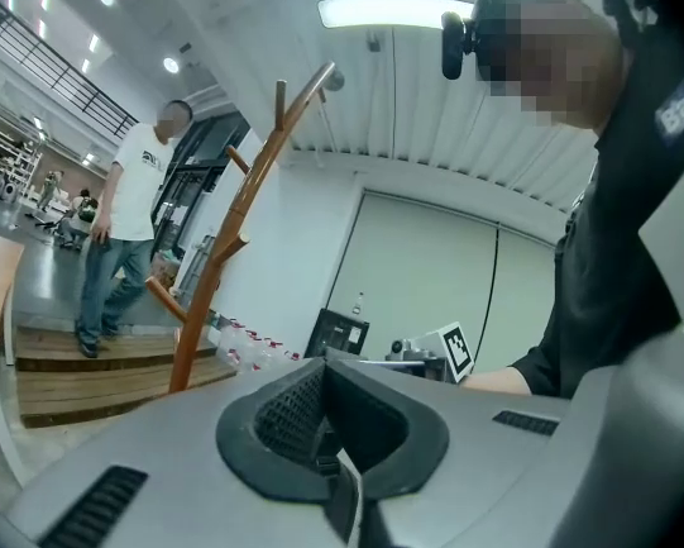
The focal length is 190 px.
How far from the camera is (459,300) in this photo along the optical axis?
6.161ft

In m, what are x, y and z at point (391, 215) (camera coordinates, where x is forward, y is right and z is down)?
(2.190, 0.592, -0.687)

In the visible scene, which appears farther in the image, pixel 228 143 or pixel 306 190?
pixel 228 143

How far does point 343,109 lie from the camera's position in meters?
1.534

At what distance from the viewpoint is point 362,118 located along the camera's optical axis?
1597 millimetres

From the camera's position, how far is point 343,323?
4.429ft

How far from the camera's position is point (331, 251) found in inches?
82.41

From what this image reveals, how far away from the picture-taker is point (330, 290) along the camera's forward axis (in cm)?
209.6

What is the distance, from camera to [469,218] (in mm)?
2050

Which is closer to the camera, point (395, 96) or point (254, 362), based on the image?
point (395, 96)

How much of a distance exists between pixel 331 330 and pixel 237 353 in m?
1.190

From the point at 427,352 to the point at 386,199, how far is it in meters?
2.312

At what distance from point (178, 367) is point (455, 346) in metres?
0.424

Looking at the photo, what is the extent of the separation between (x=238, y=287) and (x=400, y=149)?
2.504m

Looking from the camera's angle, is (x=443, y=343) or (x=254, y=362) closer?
(x=443, y=343)

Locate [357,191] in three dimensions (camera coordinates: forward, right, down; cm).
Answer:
(220.4, 19.4, -99.7)

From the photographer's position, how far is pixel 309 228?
2182mm
